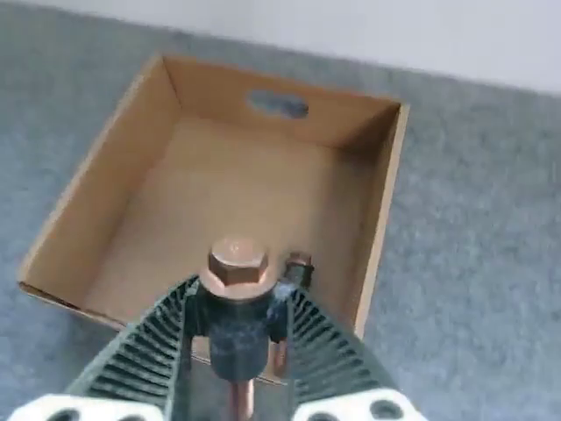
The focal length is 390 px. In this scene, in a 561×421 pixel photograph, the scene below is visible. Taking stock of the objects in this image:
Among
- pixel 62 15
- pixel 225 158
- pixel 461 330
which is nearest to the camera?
pixel 461 330

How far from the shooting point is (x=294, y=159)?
33.5 cm

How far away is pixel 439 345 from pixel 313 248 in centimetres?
10.7

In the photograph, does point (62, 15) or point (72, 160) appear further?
point (62, 15)

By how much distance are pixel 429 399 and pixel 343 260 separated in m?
0.104

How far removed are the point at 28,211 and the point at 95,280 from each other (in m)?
0.093

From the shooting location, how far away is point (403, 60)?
0.372 meters

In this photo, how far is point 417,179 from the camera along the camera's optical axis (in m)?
0.324

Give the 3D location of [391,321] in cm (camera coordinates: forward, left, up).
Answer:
(27.0, -7.2, -7.5)

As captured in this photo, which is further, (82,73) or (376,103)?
(82,73)

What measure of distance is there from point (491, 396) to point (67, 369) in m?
0.273

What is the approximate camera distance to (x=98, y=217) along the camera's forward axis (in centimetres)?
28.6

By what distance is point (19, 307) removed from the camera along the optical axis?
284mm

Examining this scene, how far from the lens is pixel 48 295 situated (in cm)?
25.0

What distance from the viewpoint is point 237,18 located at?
0.388 m

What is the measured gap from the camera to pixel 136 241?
30.2 centimetres

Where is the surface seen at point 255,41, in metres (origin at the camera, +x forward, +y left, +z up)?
(0.404, 0.031, 0.173)

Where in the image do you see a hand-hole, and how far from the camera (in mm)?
(276,103), 366 mm
